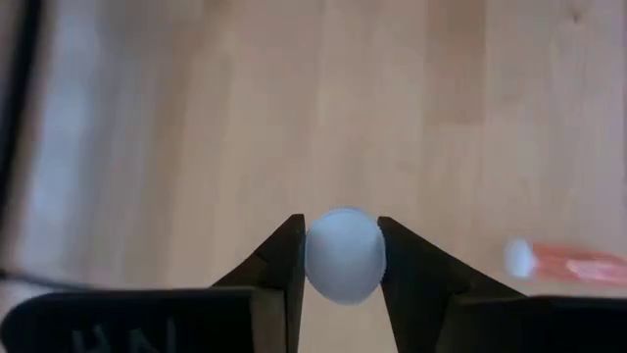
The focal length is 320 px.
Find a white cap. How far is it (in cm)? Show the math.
Location: (521, 261)
Edge pixels: (520, 238), (520, 277)
Span in pixels = 277 - 238 = 39 px
Real span ≈ 3.2 cm
Depth = focal length * real span / span in pixels = 320 * 3.2 / 39 = 26.3 cm
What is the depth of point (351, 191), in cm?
31.0
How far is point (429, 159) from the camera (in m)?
0.301
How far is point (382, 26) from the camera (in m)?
0.302
